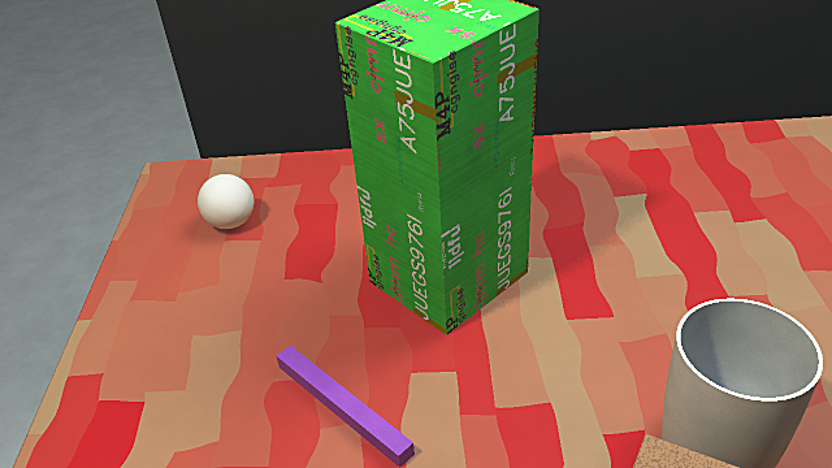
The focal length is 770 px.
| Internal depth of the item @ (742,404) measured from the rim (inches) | 2.8 inches |
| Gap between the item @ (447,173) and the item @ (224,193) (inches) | 4.6 inches |
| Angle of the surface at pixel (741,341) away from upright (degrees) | 1 degree |
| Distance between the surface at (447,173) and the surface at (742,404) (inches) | 7.4 inches |
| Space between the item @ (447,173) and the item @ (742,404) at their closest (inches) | 5.3 inches |
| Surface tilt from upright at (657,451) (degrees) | 90 degrees |
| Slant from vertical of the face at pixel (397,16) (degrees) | 90 degrees |
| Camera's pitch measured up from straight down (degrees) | 51 degrees |
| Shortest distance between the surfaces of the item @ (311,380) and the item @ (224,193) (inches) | 5.5 inches |
